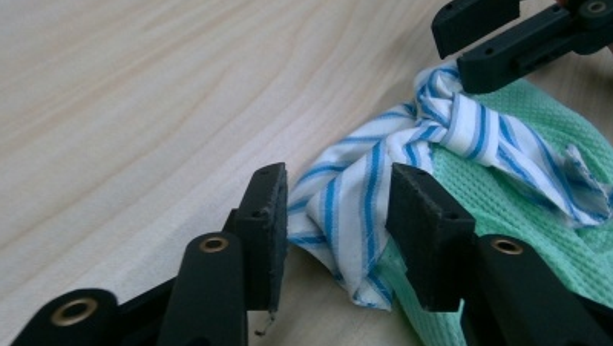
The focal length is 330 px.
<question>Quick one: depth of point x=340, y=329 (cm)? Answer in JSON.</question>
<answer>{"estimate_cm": 11.7}</answer>
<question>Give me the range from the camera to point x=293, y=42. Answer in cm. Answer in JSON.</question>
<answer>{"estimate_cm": 18.4}</answer>
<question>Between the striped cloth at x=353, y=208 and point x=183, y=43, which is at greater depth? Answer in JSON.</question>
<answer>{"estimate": "point x=183, y=43"}</answer>
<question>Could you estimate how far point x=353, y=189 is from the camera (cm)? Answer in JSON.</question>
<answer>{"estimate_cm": 9.7}</answer>
